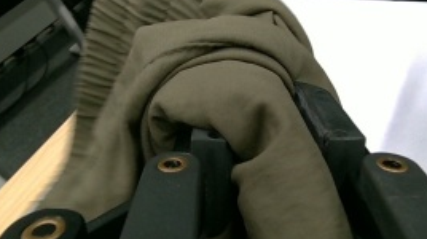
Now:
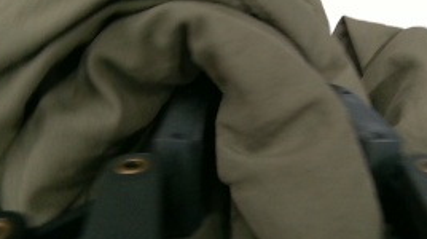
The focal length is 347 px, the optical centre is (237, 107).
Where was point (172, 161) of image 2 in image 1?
on the gripper
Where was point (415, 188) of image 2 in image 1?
on the gripper
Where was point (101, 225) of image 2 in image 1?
on the gripper
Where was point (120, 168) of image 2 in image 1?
on the gripper
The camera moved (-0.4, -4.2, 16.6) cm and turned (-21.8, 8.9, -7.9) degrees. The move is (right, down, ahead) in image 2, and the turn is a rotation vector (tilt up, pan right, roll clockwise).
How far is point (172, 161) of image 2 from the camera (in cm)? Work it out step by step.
Same point in image 1: it moves with the camera, so can't triangulate
Estimated depth ≈ 7.6 cm
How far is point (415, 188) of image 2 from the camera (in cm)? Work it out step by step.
Same point in image 1: it moves with the camera, so can't triangulate
Estimated depth ≈ 6.6 cm
